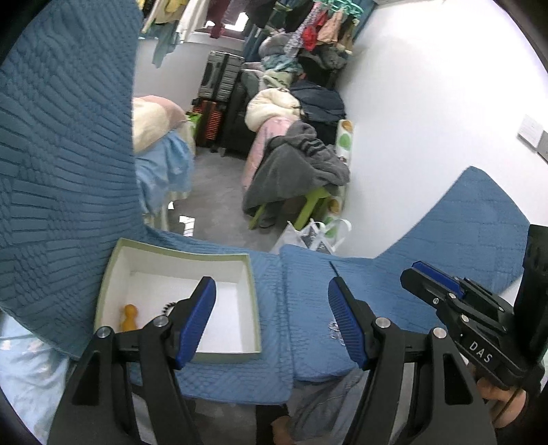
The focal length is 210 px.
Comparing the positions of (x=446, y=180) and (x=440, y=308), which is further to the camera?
(x=446, y=180)

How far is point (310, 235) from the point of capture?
93.2 centimetres

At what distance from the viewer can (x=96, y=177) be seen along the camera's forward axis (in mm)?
220

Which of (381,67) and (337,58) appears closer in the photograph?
(381,67)

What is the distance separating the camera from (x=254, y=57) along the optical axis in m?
1.426

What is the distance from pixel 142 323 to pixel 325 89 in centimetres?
147.6

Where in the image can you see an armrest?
(480, 219)

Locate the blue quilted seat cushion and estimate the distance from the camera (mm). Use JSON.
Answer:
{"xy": [271, 377], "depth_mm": 320}

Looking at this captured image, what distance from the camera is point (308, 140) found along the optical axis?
0.876 meters

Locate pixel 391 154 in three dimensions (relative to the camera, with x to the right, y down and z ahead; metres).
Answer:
(0.535, -0.318, 0.791)

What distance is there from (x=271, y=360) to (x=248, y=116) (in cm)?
134.7

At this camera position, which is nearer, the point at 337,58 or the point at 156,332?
the point at 156,332

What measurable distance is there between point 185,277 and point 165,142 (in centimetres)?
41.4

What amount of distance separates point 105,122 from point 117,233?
0.195m

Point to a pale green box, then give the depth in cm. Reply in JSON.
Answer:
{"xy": [252, 294], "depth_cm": 33.2}

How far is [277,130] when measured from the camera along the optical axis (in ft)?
3.487

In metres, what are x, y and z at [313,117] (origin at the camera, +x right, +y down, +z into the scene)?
(0.243, -0.624, 1.077)

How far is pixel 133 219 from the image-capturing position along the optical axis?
0.366 m

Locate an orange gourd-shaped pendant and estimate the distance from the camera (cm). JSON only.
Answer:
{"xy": [128, 317], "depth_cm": 29.0}

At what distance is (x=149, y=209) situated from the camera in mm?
513

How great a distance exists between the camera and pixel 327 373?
355mm
